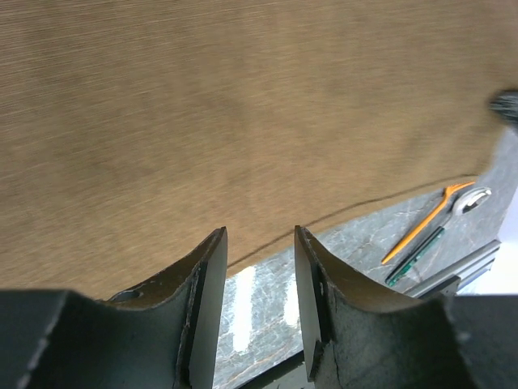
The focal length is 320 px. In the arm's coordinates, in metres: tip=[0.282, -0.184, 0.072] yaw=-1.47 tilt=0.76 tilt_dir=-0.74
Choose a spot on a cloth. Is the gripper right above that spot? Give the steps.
Cloth: pixel (164, 121)
Going straight down, the gripper lands at: (200, 193)
Offset right in the image ≈ -0.017 m
Offset up in the image ≈ 0.046 m
Image right, in the arm's axes = (cos(yaw), sin(yaw)) = (cos(-1.47), sin(-1.47)) = (0.101, -0.995)
Image up, in the arm's axes = (-sin(yaw), cos(yaw)) = (0.995, 0.101)
Move = offset right × image right + offset up × image up = -0.017 × (0.101, -0.995) + 0.046 × (0.995, 0.101) = (0.044, 0.022) m
Target = tip + move = (0.282, -0.184) + (0.044, 0.022) = (0.326, -0.162) m
Length of the move = √(0.044² + 0.022²) = 0.049 m
Lined up (within 0.02 m)? 0.049 ≥ 0.02, so no
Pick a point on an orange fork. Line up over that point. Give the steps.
Orange fork: pixel (434, 212)
Going straight down, the gripper lands at: (200, 193)
Offset right in the image ≈ 0.313 m
Offset up in the image ≈ -0.102 m
Image right, in the arm's axes = (cos(yaw), sin(yaw)) = (cos(-1.47), sin(-1.47)) = (0.101, -0.995)
Image up, in the arm's axes = (-sin(yaw), cos(yaw)) = (0.995, 0.101)
Move = offset right × image right + offset up × image up = 0.313 × (0.101, -0.995) + (-0.102) × (0.995, 0.101) = (-0.070, -0.322) m
Target = tip + move = (0.282, -0.184) + (-0.070, -0.322) = (0.212, -0.506) m
Length of the move = √((-0.070)² + (-0.322)²) = 0.330 m
Lined up before moving (within 0.02 m)? 0.330 ≥ 0.02, so no
